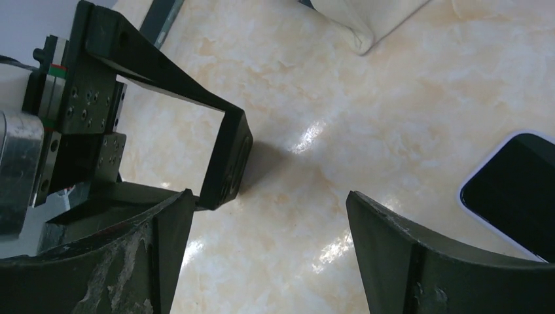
**How far forward, along the gripper's axis, is the phone at column 517, row 197 from the tips of the jaws? [inches] Tell me briefly.**
Close to 1 inch.

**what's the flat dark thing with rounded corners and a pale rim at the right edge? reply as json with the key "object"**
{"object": "phone"}

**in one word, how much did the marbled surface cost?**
unknown

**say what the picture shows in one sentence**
two black gripper fingers reach over a shiny cream marbled surface, with a black mechanical part on the left, something white at the top and a phone at the right edge.

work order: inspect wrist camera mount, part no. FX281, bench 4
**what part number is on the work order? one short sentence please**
the part number is FX281.

